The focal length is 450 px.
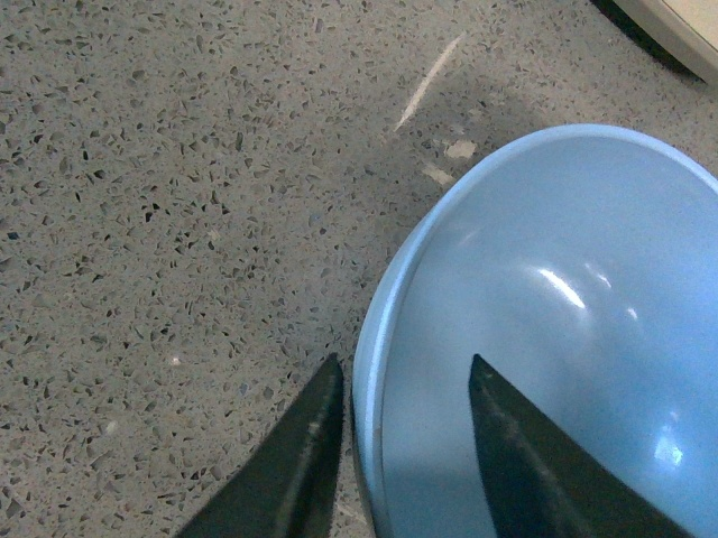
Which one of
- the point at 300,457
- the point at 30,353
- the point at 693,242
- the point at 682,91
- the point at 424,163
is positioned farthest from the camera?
the point at 682,91

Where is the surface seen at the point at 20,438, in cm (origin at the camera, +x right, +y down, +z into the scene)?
(-8.0, 3.9, 10.5)

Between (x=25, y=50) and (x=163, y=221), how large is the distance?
5.5 centimetres

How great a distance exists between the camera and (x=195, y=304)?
0.12 meters

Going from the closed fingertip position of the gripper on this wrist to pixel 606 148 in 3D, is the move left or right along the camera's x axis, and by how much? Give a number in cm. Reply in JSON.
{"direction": "right", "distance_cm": 5.0}

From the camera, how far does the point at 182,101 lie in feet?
0.42

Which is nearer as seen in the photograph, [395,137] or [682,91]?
[395,137]

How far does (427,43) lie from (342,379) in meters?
0.13

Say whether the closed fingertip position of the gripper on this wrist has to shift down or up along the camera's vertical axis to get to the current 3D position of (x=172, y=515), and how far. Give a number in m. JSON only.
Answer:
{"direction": "down", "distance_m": 0.040}

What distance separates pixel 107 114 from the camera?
0.12m

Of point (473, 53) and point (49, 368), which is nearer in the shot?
point (49, 368)

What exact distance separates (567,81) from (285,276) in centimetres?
14.6

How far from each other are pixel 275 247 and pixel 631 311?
119 mm

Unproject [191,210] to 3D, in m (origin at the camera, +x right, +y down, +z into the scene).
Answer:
(-0.047, -0.018, 0.125)

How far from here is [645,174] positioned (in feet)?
0.38

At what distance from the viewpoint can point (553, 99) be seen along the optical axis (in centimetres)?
18.1

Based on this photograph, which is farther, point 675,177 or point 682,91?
point 682,91

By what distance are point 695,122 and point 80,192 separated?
0.26 m

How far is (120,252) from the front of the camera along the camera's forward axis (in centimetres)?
11.7

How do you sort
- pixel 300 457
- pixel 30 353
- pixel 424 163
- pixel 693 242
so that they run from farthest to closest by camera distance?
pixel 424 163 > pixel 693 242 > pixel 30 353 > pixel 300 457

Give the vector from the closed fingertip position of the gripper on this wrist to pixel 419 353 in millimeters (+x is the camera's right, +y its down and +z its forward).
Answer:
(9, 2, 32)

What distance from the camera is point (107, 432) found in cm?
11.1

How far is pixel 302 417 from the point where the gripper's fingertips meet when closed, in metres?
0.03

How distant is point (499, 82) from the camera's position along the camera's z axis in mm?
172

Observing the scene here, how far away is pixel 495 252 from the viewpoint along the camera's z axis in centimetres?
13.9

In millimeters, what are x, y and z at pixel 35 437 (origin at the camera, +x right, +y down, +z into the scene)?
(-77, 39, 106)

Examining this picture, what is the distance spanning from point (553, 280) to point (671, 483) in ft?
0.23
